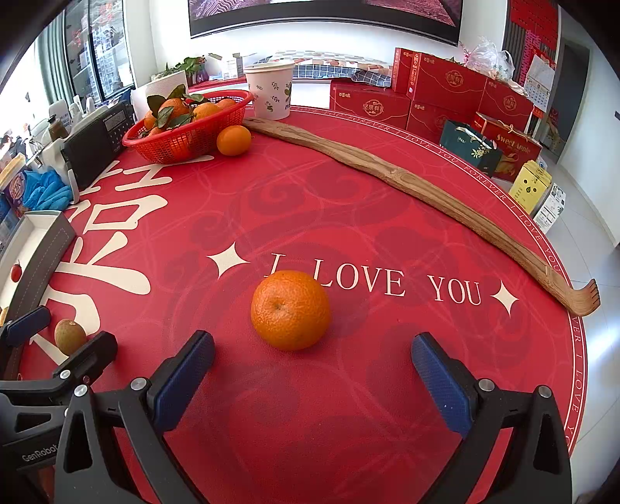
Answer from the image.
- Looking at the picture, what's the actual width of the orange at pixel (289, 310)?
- 33 mm
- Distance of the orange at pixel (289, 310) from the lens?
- 90 mm
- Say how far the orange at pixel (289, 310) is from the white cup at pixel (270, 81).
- 289 mm
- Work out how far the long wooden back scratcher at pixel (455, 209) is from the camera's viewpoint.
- 163 mm
